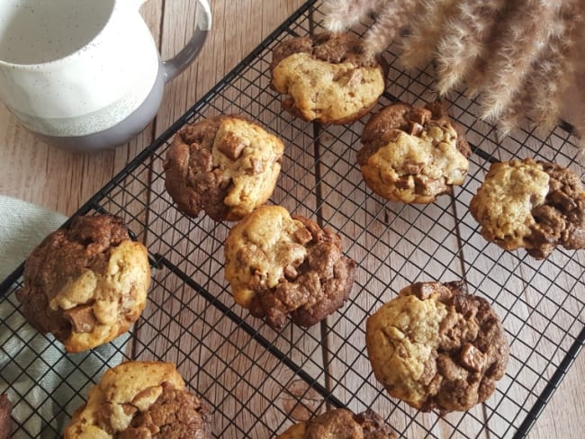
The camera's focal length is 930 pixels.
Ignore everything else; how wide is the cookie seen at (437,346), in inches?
It measures about 3.0 in.
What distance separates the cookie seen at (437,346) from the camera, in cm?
Around 48.0 cm.
